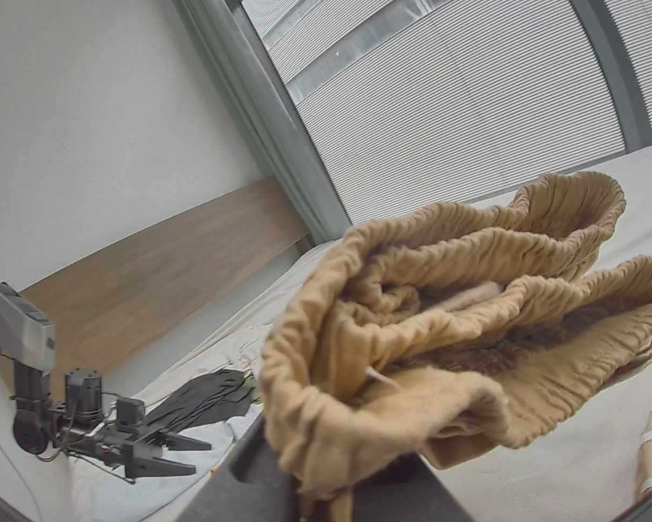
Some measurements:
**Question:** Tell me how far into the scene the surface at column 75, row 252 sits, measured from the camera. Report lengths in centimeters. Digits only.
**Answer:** 80.2

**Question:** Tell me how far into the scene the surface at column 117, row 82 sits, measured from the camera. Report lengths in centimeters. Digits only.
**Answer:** 94.4

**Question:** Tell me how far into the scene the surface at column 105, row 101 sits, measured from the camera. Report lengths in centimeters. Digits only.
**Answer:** 90.3

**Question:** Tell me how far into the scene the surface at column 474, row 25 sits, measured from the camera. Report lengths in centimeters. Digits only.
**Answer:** 77.5

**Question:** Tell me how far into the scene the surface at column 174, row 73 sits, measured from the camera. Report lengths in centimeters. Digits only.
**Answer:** 117.4

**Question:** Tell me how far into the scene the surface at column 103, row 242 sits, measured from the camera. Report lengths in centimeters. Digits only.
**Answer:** 88.8

